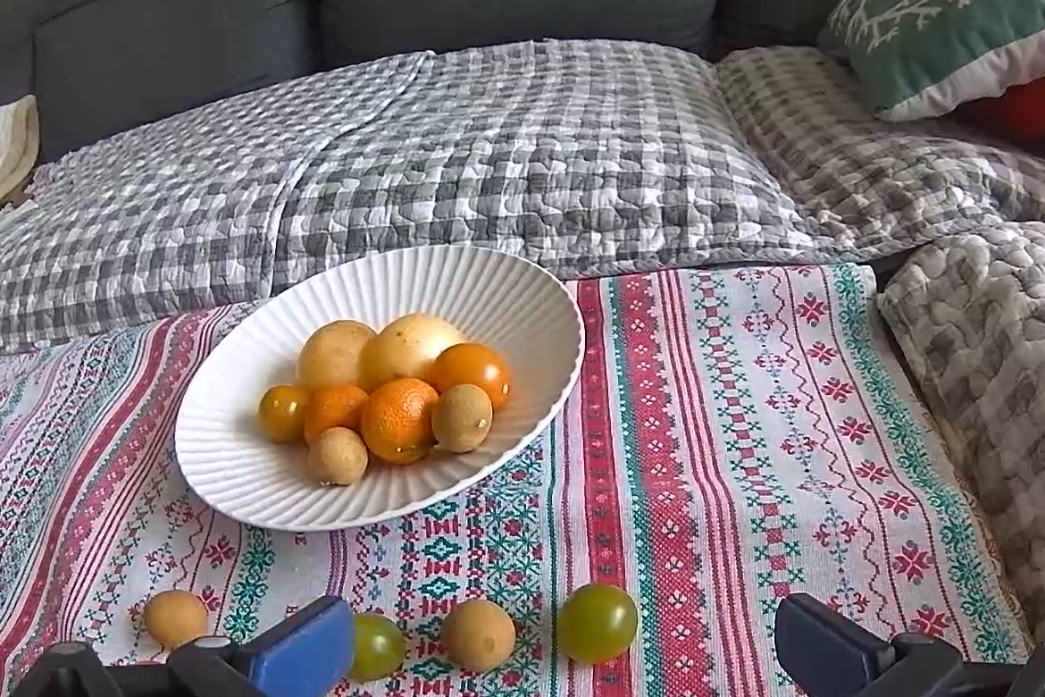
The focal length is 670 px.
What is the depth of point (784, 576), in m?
0.251
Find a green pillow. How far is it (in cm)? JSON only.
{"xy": [982, 19], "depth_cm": 33.3}
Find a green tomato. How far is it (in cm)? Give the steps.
Pixel: (597, 622)
Endpoints: (556, 624), (638, 624)
Size in the image = 638 - 556 = 82 px
True size ~ 2.9 cm
Distance = focal length * true size / size in the image = 670 * 2.9 / 82 = 23.7 cm
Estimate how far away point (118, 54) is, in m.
0.759
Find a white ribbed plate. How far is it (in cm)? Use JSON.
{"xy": [240, 457], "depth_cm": 29.8}
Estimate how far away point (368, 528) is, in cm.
28.1
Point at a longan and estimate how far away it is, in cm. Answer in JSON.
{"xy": [479, 633], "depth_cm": 23.1}
